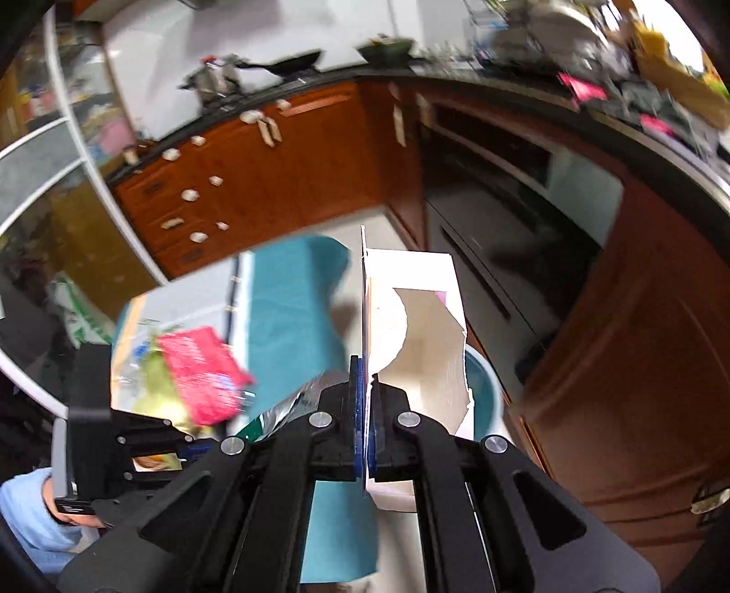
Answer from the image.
1. In three-dimensional space, how far apart are the surface at (154, 241) and the surface at (411, 417)?
(A) 156.5 centimetres
(B) 254.8 centimetres
A
2. Along the viewing direction, how far away is the surface at (439, 194)?
(A) 36.5 centimetres
(B) 69.8 centimetres
(C) 19.1 centimetres
B
3. Determine whether the surface at (322, 489) is positioned farther from the camera than the surface at (374, 72).
(A) Yes
(B) No
B
4. How far off is the surface at (240, 323) from whoever took this picture?
(A) 46.8 centimetres
(B) 84.8 centimetres
(C) 153.5 centimetres
A
5. I'd like the distance from the camera to the surface at (206, 202).
(A) 76.5 centimetres
(B) 113.5 centimetres
B
6. Estimate the distance between the camera and the surface at (411, 417).
(A) 8.0 centimetres
(B) 12.8 centimetres
A
7. please estimate depth for the surface at (154, 241)
(A) 43.3 centimetres
(B) 26.5 centimetres
(C) 70.8 centimetres
(D) 115.6 centimetres
D
